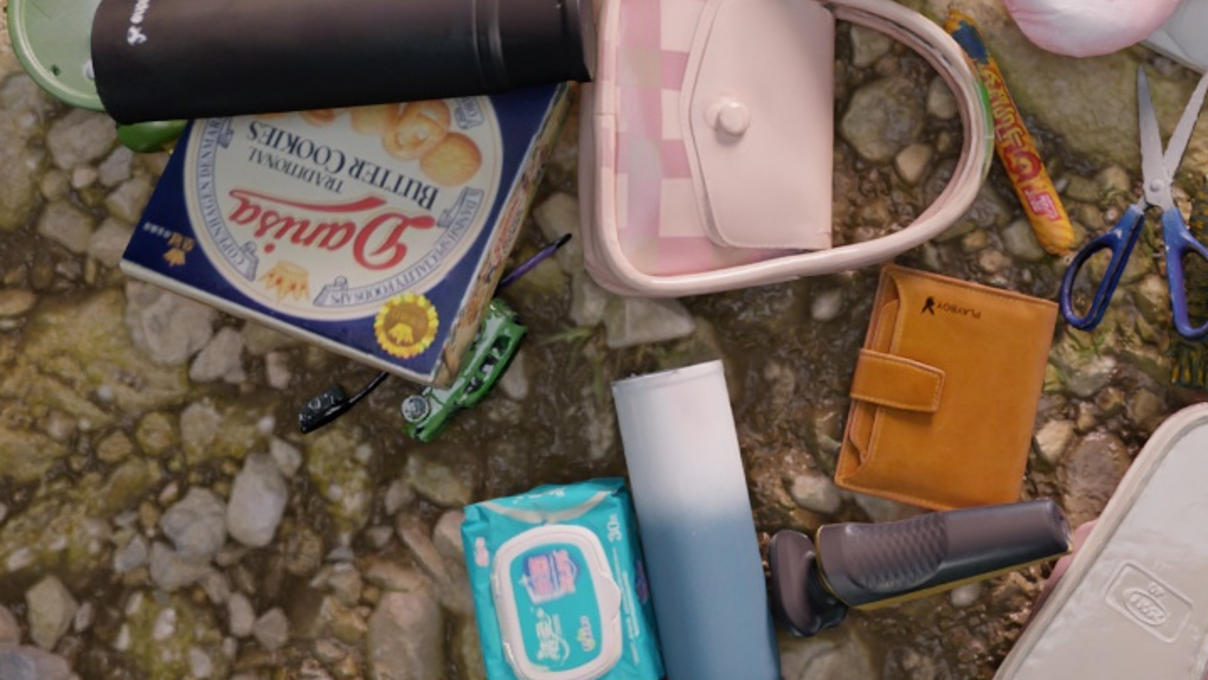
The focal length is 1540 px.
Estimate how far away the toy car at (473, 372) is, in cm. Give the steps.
Opposite edges: (517, 315), (411, 436)
Real size across the view ≈ 9.1 cm
Size in the image = √((517 - 411)² + (436 - 315)²) = 161 px
Depth = focal length · real size / size in the image = 1540 · 9.1 / 161 = 87.0 cm
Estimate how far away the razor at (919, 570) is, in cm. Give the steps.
Opposite edges: (768, 587), (1070, 544)
Real size across the view ≈ 16.7 cm
Size in the image = √((1070 - 768)² + (587 - 544)²) = 305 px
Depth = focal length · real size / size in the image = 1540 · 16.7 / 305 = 84.3 cm
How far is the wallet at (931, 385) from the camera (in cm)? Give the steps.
Opposite edges: (967, 280), (920, 508)
Real size across the view ≈ 13.2 cm
Size in the image = √((967 - 920)² + (508 - 280)²) = 233 px
Depth = focal length · real size / size in the image = 1540 · 13.2 / 233 = 87.2 cm
